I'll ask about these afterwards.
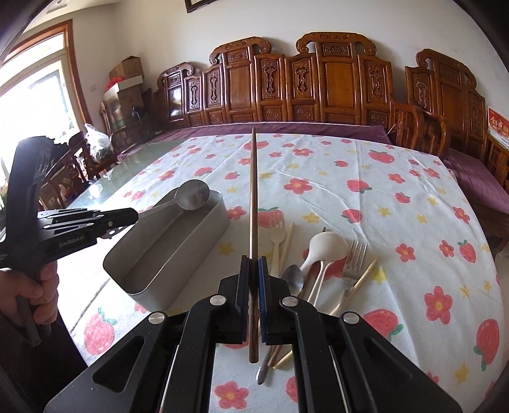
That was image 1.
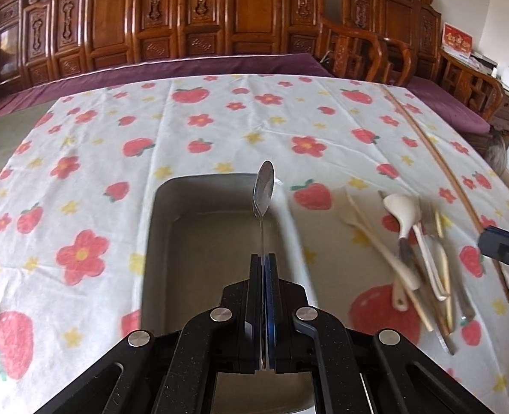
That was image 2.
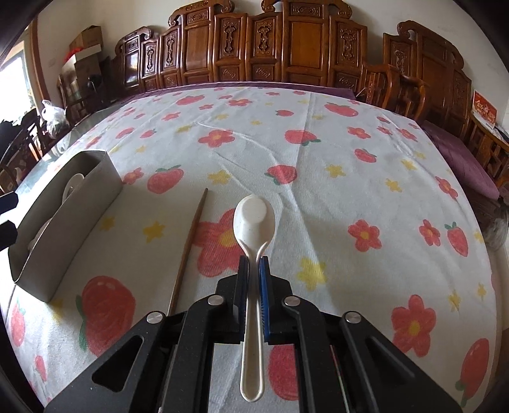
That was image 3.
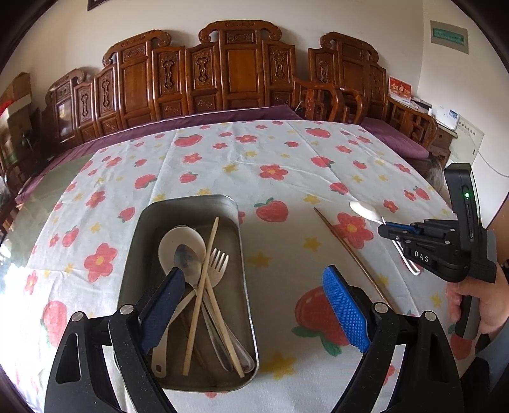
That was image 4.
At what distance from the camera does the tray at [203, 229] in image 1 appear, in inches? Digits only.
10.5

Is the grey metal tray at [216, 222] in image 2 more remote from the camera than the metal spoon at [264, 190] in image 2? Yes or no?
Yes

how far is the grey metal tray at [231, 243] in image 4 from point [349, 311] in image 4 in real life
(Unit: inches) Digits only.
7.5

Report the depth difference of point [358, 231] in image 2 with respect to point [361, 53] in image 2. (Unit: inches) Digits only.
-20.7

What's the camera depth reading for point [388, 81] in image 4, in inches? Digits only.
40.4

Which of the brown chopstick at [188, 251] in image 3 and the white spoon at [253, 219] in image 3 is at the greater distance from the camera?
brown chopstick

